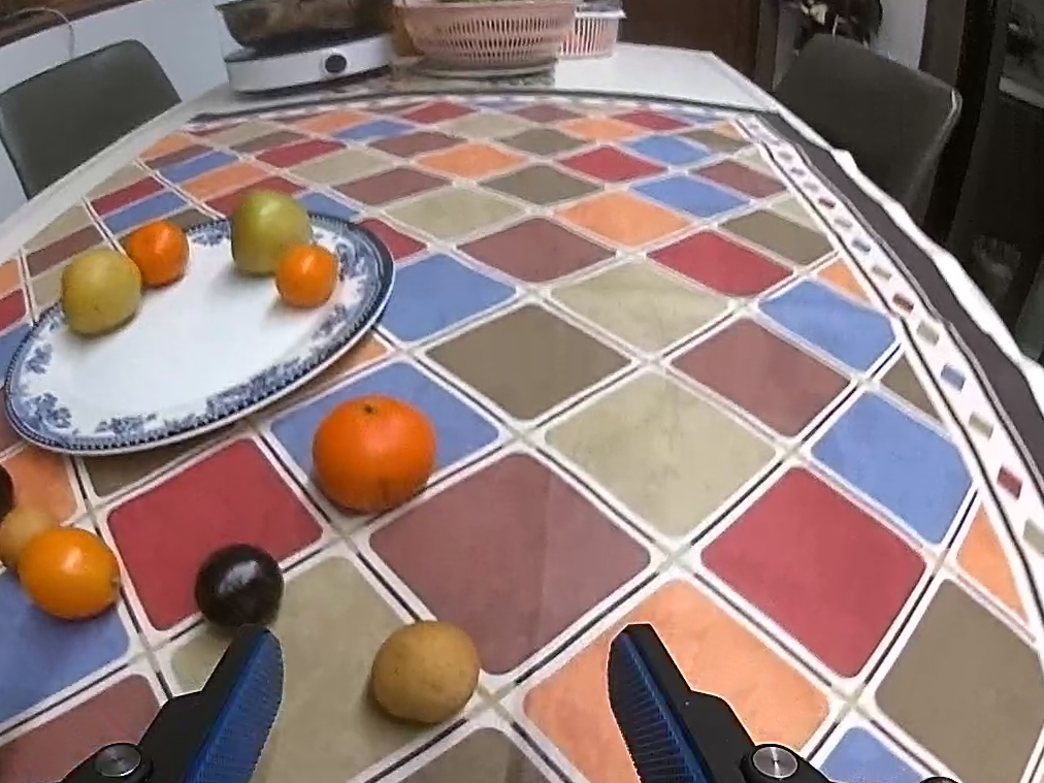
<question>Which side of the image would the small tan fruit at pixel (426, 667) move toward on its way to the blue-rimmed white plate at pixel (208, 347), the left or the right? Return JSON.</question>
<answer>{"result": "left"}</answer>
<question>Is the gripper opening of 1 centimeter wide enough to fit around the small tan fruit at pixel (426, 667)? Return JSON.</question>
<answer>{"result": false}</answer>
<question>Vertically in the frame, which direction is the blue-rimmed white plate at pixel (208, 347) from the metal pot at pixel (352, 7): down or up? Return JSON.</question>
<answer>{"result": "down"}</answer>
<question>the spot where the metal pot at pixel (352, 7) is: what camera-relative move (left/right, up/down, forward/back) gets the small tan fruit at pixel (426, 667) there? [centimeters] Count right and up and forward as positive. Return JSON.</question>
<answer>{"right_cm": -11.4, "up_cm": 63.3, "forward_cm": 50.3}</answer>
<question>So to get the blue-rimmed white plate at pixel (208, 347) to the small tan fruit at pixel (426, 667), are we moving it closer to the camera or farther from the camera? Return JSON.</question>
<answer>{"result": "closer"}</answer>
